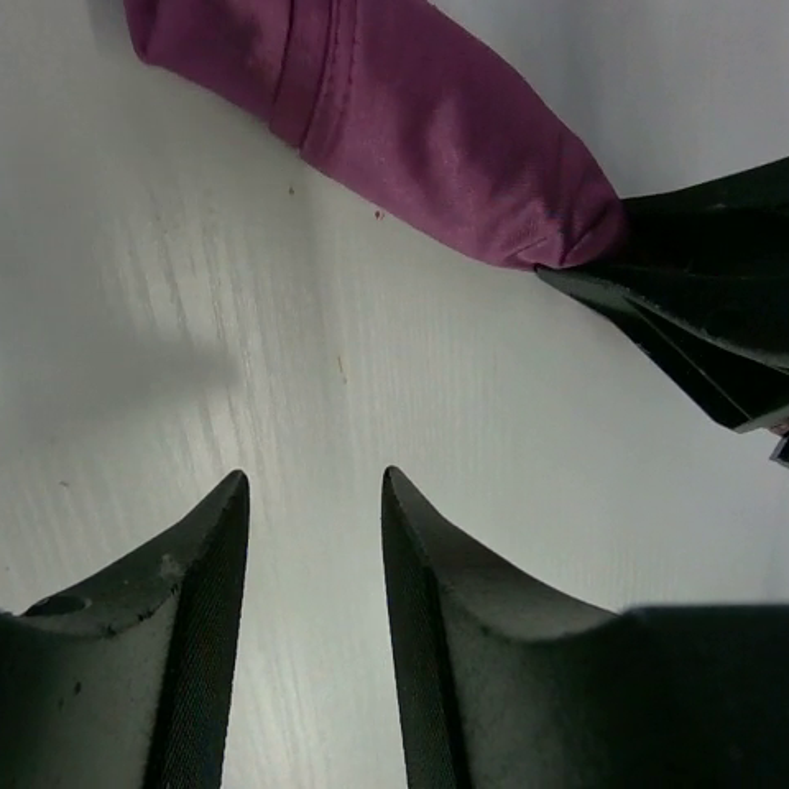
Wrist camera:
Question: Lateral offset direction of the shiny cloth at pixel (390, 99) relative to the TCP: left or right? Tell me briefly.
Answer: Going by the photo, right.

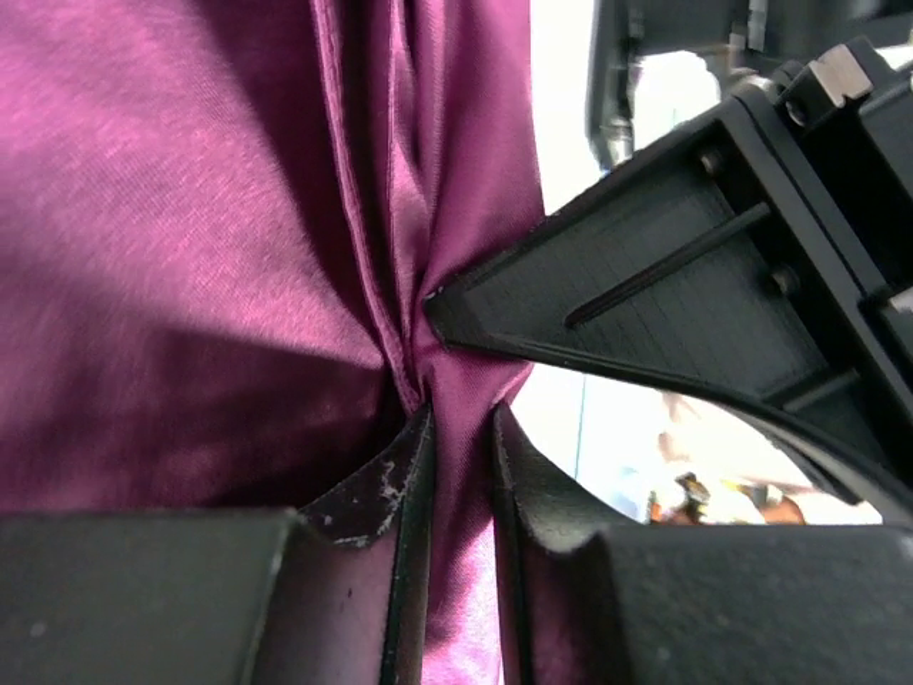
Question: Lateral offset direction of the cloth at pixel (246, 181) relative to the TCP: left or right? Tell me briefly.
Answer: Going by the photo, left.

